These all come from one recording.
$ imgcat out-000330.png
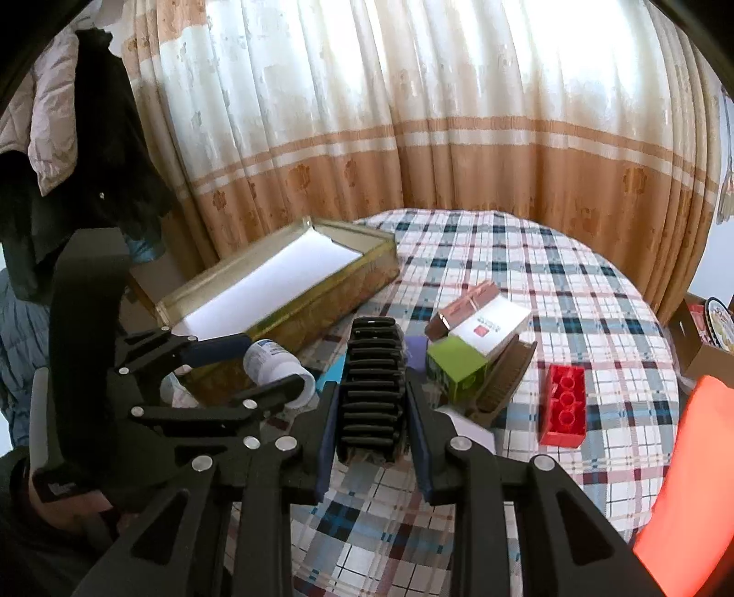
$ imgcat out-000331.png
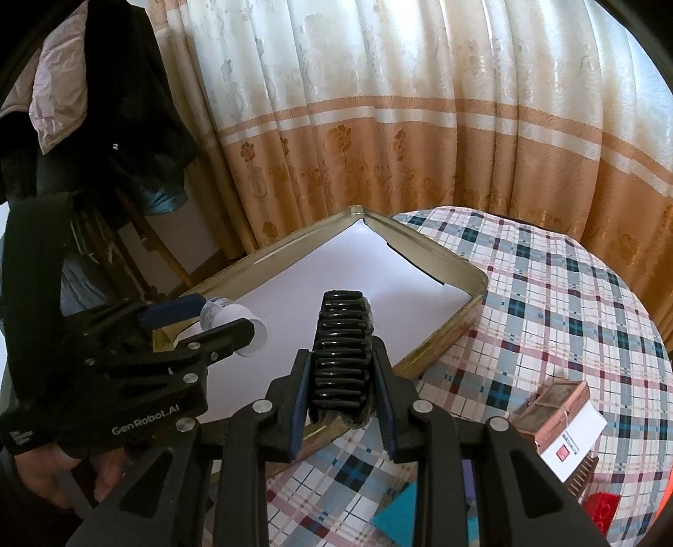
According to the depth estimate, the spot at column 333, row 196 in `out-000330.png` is 820mm from the camera.
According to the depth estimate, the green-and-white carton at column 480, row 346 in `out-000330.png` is 214mm from the camera.
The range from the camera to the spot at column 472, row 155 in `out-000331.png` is 445mm.
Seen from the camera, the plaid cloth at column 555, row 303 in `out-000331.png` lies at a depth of 221mm.
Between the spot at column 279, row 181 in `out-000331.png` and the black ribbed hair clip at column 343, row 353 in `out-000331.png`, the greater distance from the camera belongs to the spot at column 279, row 181 in `out-000331.png`.
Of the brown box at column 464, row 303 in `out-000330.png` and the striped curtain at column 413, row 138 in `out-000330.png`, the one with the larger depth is the striped curtain.
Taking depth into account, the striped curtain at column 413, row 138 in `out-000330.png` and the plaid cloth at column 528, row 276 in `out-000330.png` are 462mm apart.
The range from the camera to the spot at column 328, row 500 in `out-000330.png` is 157mm.
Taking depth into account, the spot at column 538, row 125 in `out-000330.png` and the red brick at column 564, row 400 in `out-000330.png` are 601mm apart.
